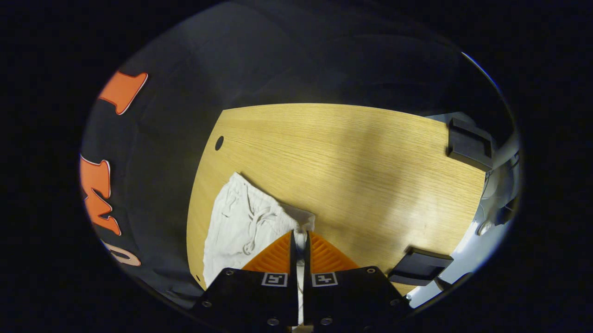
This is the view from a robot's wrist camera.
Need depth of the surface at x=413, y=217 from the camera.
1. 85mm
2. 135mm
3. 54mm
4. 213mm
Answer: 2.
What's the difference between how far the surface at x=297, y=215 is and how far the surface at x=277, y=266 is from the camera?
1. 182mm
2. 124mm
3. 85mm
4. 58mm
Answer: 2.
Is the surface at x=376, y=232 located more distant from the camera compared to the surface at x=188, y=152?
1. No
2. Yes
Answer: 1.
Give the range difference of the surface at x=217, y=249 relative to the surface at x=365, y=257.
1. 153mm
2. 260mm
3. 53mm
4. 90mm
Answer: 1.
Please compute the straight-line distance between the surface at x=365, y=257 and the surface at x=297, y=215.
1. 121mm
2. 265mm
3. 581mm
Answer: 1.
